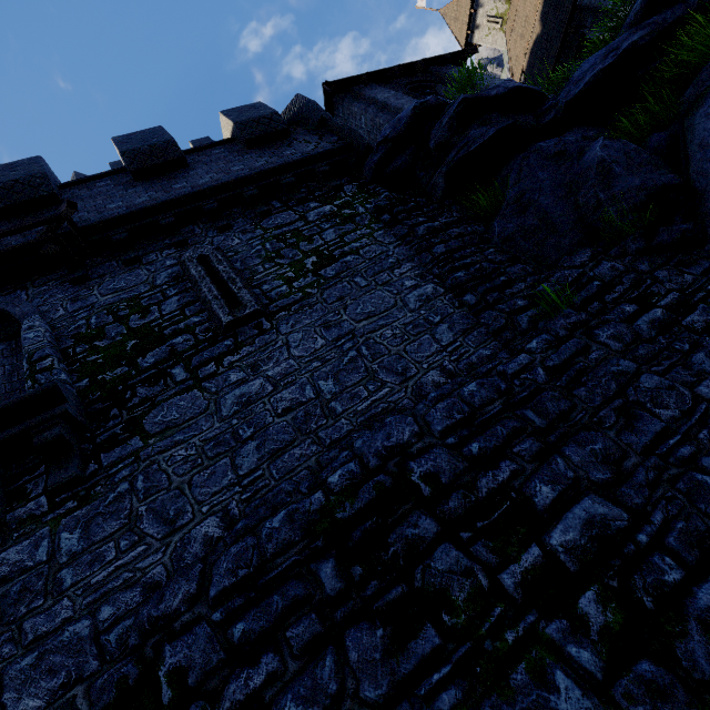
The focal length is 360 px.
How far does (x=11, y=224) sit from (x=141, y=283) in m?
3.72

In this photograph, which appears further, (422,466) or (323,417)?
(323,417)

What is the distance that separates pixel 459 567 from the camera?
3.28 meters

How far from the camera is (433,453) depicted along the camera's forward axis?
409cm

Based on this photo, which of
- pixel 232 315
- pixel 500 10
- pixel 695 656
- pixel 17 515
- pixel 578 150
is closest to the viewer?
pixel 695 656

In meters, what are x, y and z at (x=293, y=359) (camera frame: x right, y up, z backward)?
(-0.97, -0.08, -5.59)

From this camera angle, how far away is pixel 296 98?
1117 cm

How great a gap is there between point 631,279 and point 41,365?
30.6ft

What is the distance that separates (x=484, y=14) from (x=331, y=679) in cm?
4320

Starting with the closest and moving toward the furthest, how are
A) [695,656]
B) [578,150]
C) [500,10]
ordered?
[695,656]
[578,150]
[500,10]

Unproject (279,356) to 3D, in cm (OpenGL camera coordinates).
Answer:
(-121, -3, -564)

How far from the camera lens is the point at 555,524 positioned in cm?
343

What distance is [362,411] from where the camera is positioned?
16.3ft

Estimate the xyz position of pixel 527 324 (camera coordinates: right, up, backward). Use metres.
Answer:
(2.70, 0.48, -5.57)

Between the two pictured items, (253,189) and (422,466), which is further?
(253,189)

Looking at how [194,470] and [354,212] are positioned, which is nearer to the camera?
[194,470]

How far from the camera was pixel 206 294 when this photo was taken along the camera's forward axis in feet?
21.2

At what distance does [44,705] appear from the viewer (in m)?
3.20

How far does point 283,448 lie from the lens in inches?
183

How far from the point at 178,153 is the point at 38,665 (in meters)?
9.97

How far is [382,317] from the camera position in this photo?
6098 mm

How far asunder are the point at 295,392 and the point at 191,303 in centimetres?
291

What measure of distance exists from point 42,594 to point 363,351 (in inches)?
185
